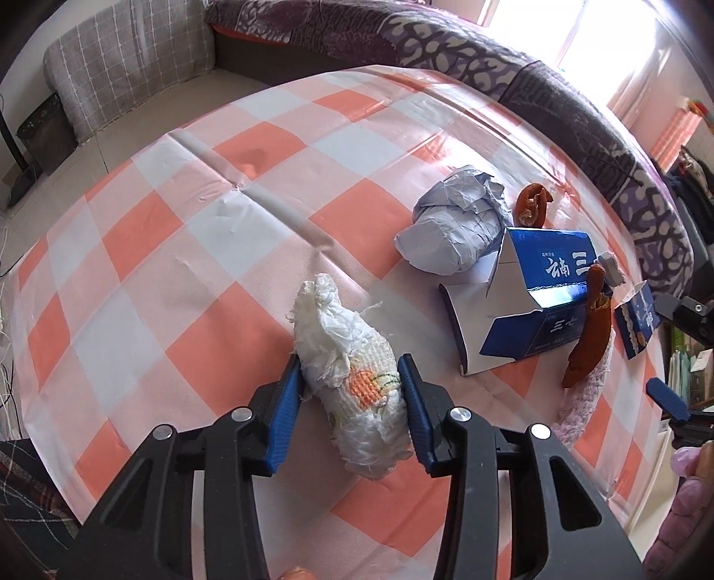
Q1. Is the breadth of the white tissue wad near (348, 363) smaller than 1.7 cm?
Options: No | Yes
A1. No

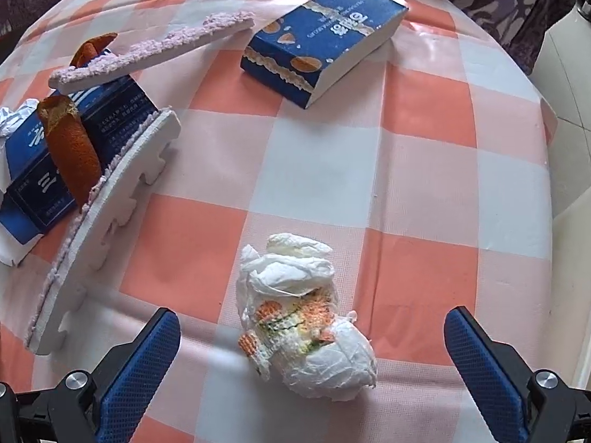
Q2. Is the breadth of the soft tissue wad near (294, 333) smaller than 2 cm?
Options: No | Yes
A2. No

